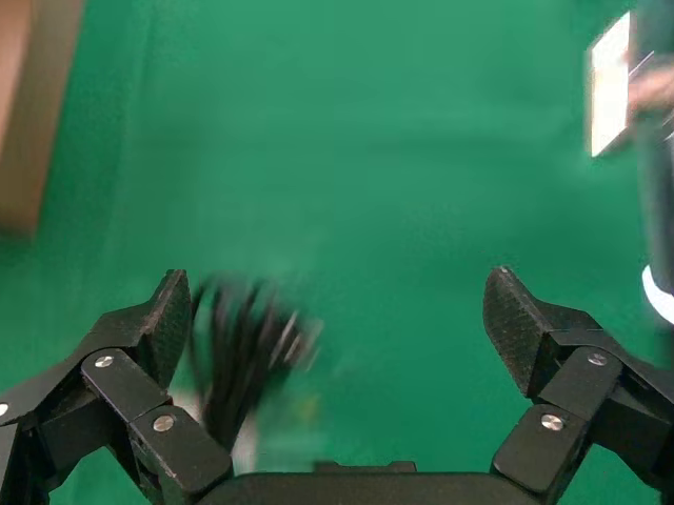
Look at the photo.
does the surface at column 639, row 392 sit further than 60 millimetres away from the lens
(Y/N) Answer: Y
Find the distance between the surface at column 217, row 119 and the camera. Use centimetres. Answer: 31.6 centimetres
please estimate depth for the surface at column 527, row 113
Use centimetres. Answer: 30.0 centimetres
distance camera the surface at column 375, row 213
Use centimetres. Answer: 29.7 centimetres
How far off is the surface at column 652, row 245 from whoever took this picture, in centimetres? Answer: 28.2 centimetres
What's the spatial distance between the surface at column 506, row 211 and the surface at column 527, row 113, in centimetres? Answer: 6.7 centimetres
